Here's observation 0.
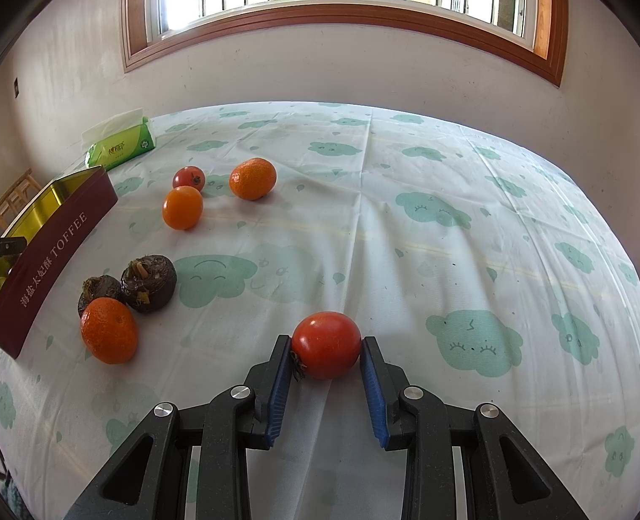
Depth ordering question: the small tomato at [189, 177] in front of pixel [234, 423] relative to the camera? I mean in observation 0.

No.

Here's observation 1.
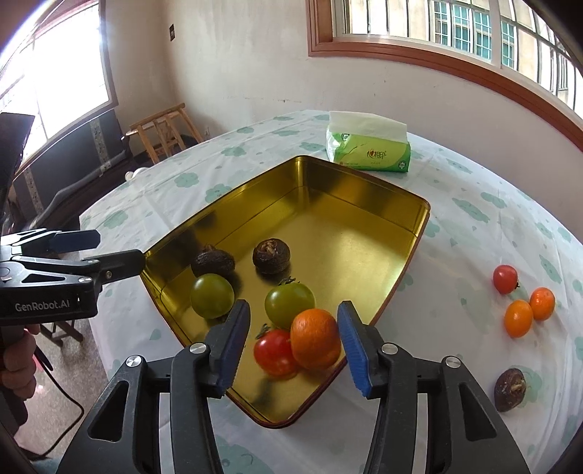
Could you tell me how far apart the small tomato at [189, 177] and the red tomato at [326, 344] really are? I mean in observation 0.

Roughly 20.1 cm.

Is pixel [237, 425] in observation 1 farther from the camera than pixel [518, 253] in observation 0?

No.

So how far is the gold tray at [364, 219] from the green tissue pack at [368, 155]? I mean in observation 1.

Roughly 12.7 cm.

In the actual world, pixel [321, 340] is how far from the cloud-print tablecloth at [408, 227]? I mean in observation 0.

Roughly 12.6 cm.

